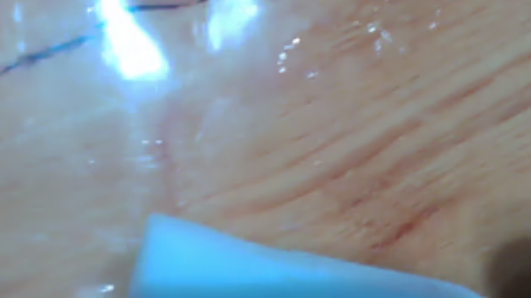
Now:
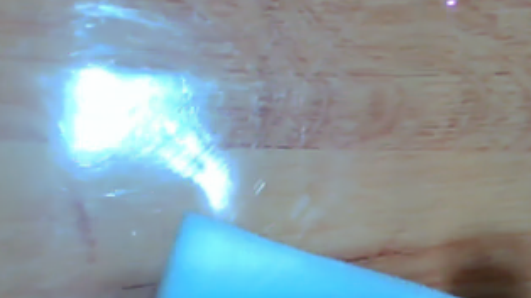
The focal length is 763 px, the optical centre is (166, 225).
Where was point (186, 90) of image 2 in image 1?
out of view
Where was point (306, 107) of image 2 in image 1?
out of view
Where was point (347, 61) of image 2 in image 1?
out of view
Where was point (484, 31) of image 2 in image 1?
out of view
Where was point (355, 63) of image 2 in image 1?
out of view
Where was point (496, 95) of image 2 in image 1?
out of view
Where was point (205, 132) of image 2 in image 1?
out of view
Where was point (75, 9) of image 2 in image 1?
out of view
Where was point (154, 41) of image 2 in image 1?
out of view
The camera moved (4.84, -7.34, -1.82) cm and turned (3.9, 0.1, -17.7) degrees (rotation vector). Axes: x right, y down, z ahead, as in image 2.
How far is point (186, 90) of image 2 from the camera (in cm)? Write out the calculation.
Same point in image 1: out of view, so can't triangulate
Estimated depth ≈ 24.4 cm
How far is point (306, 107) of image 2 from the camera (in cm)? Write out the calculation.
Same point in image 1: out of view, so can't triangulate
Estimated depth ≈ 24.5 cm
